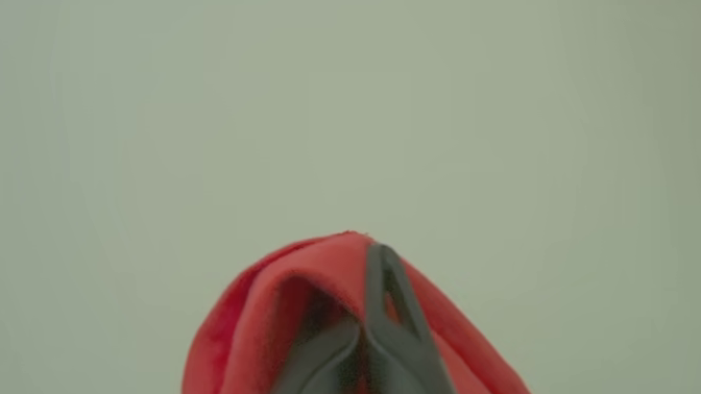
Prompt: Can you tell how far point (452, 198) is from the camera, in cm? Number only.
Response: 39.0

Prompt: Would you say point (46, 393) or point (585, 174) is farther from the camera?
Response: point (585, 174)

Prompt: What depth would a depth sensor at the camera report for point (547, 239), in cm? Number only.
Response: 41.9

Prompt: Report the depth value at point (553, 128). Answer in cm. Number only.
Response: 42.9

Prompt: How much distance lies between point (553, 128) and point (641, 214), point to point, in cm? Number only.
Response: 12.0

